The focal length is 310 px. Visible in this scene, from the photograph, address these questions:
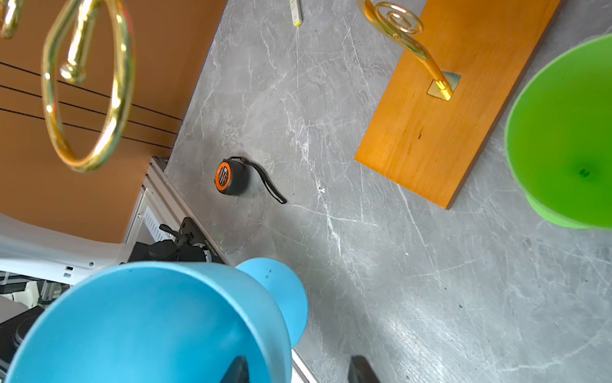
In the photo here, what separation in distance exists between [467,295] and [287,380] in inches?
10.87

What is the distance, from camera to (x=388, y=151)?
1.161 ft

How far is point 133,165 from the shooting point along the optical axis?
71.9 centimetres

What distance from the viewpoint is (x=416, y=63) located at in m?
0.345

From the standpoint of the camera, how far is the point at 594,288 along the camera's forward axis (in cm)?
25.8

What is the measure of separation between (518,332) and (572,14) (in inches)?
10.76

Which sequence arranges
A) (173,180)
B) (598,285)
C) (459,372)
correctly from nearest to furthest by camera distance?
1. (598,285)
2. (459,372)
3. (173,180)

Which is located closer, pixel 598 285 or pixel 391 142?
pixel 598 285

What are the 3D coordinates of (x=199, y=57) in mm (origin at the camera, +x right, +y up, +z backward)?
(-240, 282, -690)

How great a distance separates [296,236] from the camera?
44.9 centimetres

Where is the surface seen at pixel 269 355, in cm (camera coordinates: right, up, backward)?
(-1.0, -4.3, -8.5)

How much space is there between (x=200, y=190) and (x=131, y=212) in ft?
0.976

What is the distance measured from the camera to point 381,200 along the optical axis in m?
0.376

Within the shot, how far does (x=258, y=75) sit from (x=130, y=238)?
0.528 metres

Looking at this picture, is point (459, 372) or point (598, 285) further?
point (459, 372)

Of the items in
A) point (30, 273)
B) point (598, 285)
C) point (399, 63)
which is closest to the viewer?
point (598, 285)

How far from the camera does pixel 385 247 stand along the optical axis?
367mm

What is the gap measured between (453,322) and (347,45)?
34.6 cm

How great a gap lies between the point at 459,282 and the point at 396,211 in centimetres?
9.5

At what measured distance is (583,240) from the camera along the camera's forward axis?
264 mm

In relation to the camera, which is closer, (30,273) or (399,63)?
(399,63)

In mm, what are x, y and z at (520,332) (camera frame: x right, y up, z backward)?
(195, -121, -283)

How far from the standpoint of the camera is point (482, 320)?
0.301m
